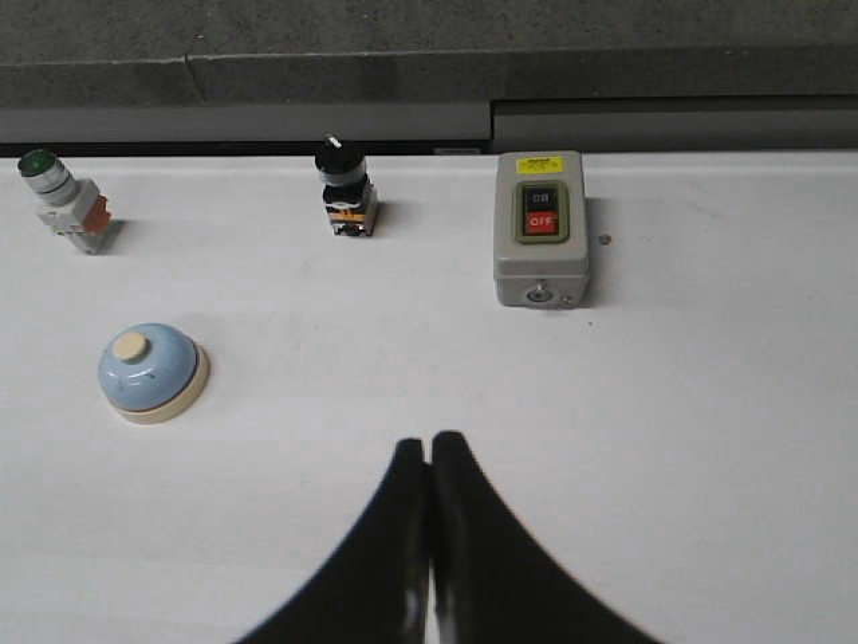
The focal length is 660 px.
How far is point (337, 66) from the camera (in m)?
0.47
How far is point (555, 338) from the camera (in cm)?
42.2
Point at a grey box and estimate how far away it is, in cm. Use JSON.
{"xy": [540, 254], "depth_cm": 40.1}
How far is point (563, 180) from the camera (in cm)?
43.3
